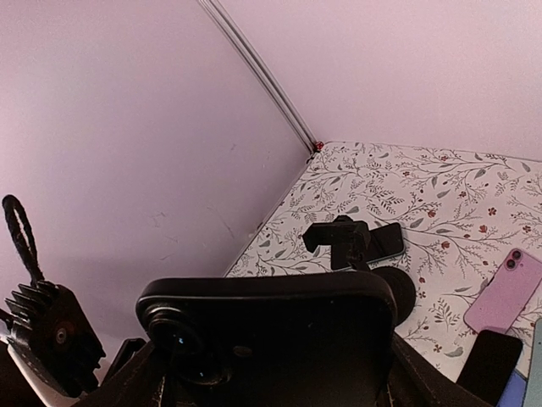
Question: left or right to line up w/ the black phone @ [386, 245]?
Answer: Right.

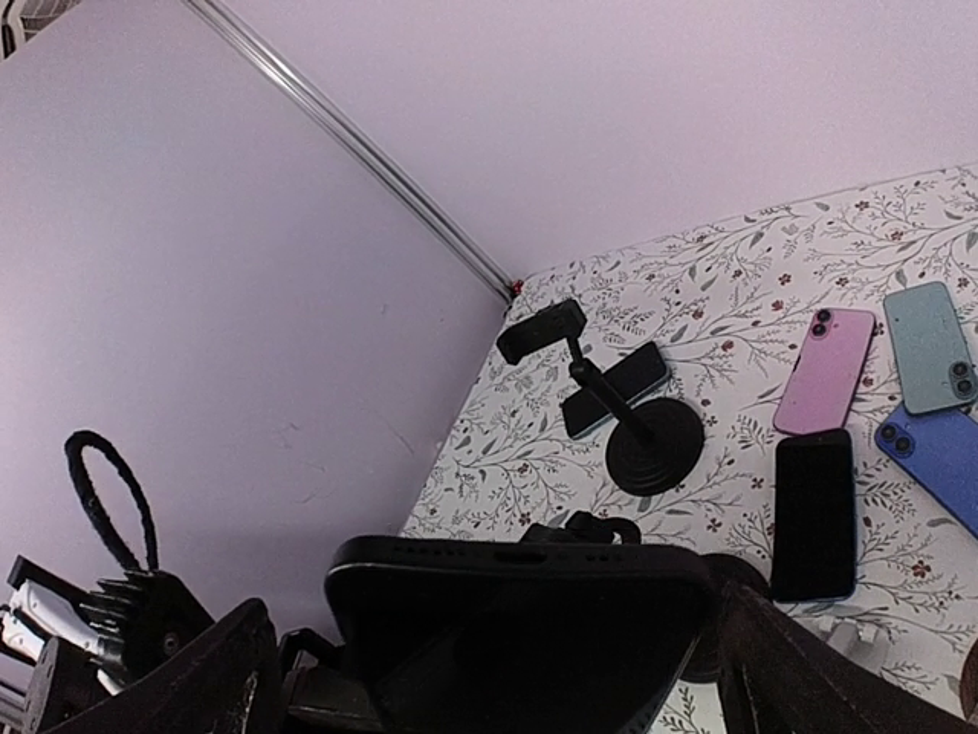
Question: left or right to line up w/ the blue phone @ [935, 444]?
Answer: Right.

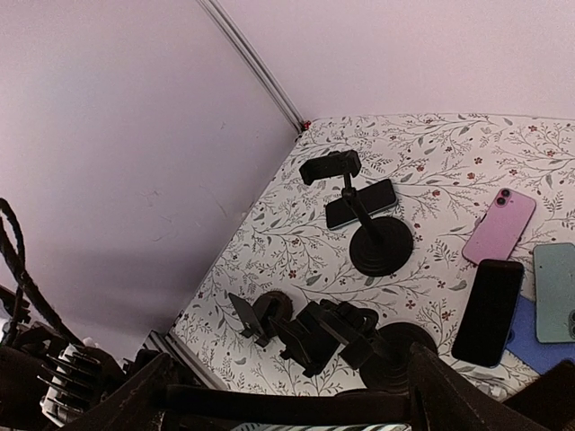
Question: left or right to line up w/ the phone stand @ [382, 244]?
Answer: Right.

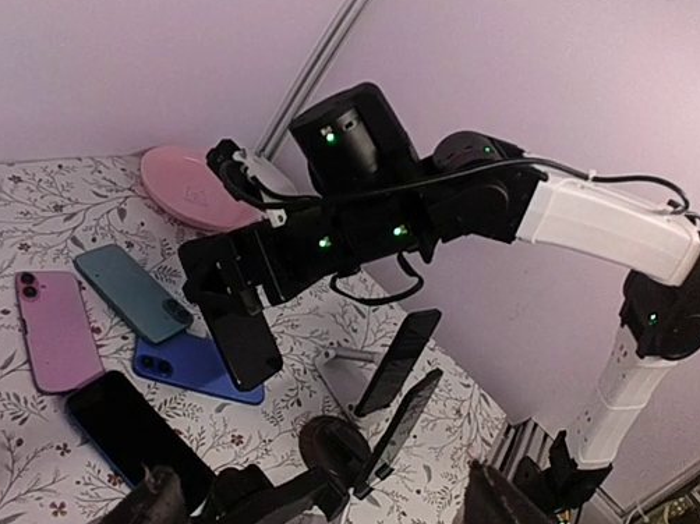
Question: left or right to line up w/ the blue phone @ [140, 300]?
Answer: Left.

